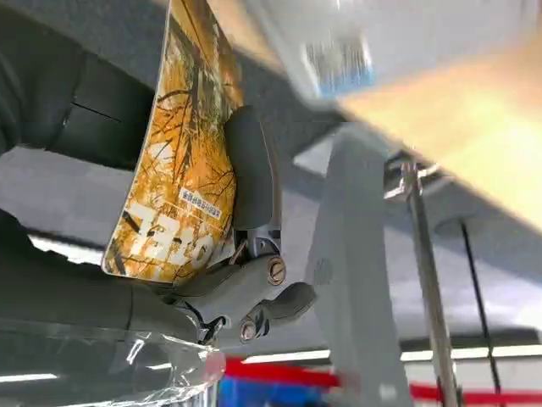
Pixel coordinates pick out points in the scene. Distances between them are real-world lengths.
Query: How far does the point at (387, 68) sit from the point at (155, 36)? A rough figure will do. Use a full sentence.
Result: The point at (155, 36) and the point at (387, 68) sit about 1.01 metres from each other.
Query: How far does the point at (384, 79) lie from the point of view of this shot? A rough figure will do. Use a full sentence.
Result: The estimated depth of the point at (384, 79) from the camera is 0.15 metres.
Query: Which is nearer to the camera, would you say: the point at (387, 68) or the point at (155, 36)? Use a full sentence.
Result: Depth-wise, of the point at (387, 68) and the point at (155, 36), the nearer is the point at (387, 68).
Query: Estimate the distance from the camera to the point at (343, 91). A rough figure will do. Use a full sentence.
Result: Along the camera's viewing axis, the point at (343, 91) is 0.15 metres out.
